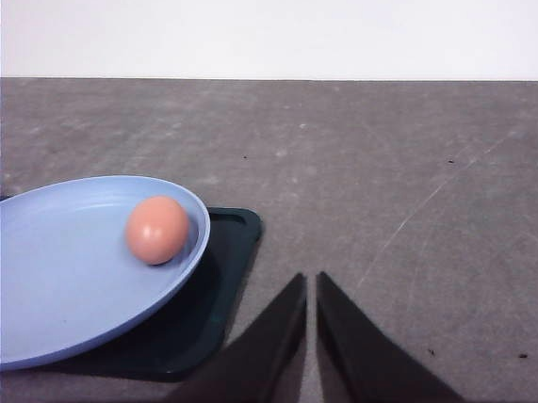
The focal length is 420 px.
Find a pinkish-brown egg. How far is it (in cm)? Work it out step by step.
Pixel: (156, 230)
Opposite edges: (134, 207), (178, 251)
Apparent span = sqrt((178 - 134)^2 + (251 - 207)^2) = 62 px
Real span: about 4.7 cm
Distance = focal length * real span / apparent span = 420 * 4.7 / 62 = 31.8 cm
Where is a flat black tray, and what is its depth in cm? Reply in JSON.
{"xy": [203, 316], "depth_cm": 27.6}
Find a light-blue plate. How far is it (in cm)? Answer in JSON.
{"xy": [66, 269], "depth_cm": 31.1}
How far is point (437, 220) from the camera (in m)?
0.367
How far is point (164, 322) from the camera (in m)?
0.272
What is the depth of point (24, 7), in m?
0.684
